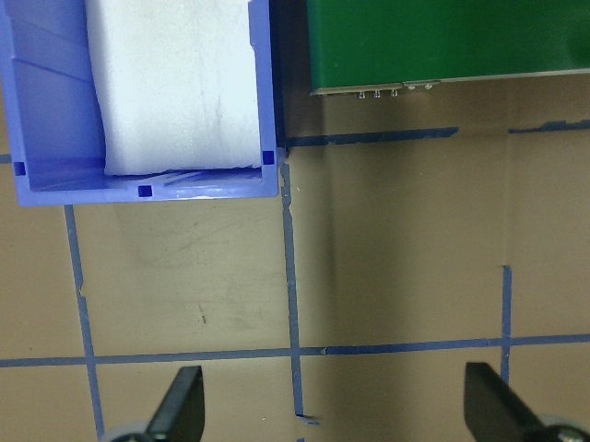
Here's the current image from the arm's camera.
Prompt: Estimate how far the foam sits to the left or right of the gripper tips.
Response: 13.2 centimetres to the left

Prompt: How far to go forward till I'm level with the foam?
Response: approximately 27.3 centimetres

Prompt: For the gripper to line up with the foam, what vertical move in the tool frame is needed?
Response: 17.6 centimetres up

